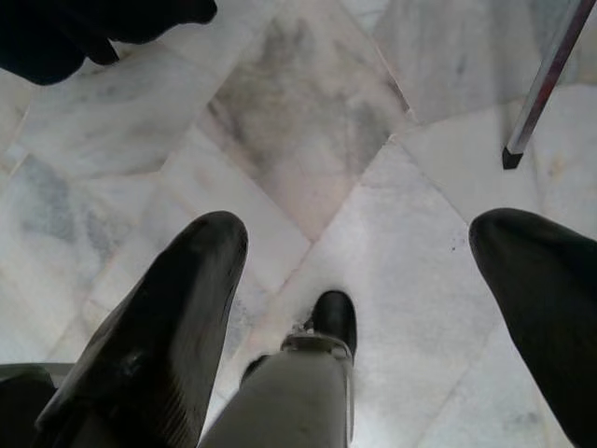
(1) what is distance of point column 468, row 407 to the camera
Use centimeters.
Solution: That's 60.4 cm.
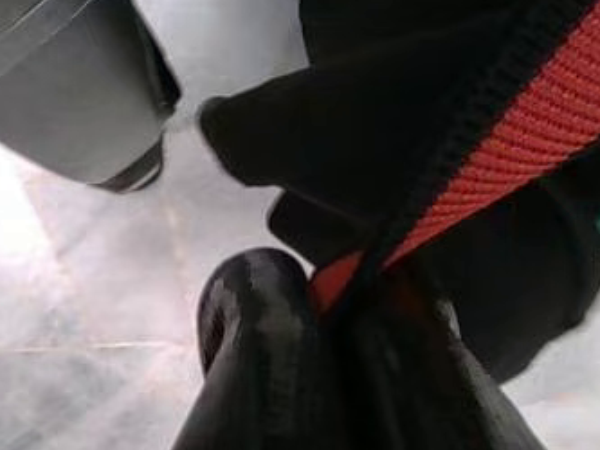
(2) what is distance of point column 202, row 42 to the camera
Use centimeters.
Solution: That's 69.5 cm.
